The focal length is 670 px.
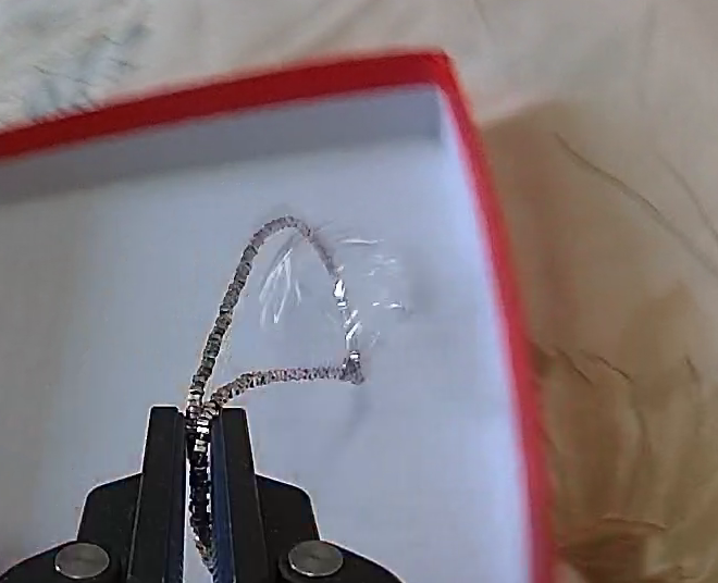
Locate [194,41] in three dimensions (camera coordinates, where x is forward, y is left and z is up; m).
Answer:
(0.290, 0.073, 0.116)

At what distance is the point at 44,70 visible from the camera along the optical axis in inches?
12.23

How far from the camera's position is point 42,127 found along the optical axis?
0.224m

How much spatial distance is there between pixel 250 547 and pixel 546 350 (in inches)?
4.76

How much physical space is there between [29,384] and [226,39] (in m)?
0.175

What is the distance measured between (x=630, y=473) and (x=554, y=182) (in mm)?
96

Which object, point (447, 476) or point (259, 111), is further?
point (259, 111)

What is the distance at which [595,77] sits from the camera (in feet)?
0.745

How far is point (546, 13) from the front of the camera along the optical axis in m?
0.250

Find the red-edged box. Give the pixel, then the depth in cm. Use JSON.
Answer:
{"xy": [502, 276], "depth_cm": 16.9}

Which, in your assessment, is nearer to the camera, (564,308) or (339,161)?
(564,308)

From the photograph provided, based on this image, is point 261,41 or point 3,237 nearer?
point 3,237

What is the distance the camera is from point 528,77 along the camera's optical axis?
0.235 meters

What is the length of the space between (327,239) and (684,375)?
12.1 cm

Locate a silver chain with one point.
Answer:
[235, 298]

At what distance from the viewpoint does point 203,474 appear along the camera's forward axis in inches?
4.45

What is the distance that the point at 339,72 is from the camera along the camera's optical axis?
220 millimetres

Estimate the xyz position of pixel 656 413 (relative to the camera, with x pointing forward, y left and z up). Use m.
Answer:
(0.165, -0.081, -0.032)

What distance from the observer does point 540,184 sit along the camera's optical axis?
21.2cm
